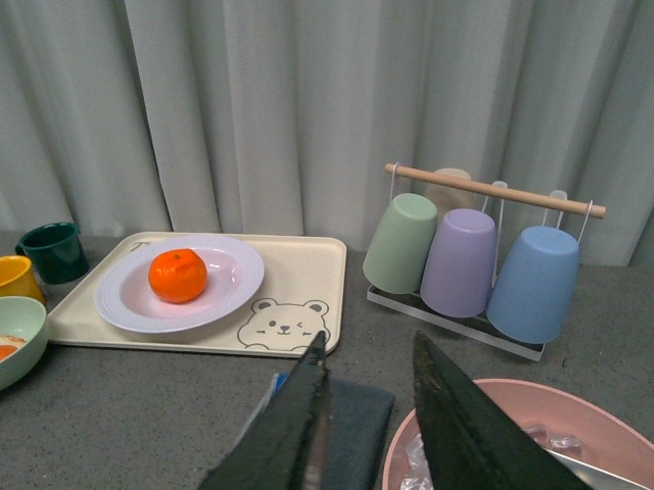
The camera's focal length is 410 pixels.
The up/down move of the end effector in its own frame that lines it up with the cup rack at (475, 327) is 26.7cm down.
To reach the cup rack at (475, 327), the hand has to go right.
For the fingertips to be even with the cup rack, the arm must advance 31.4cm.
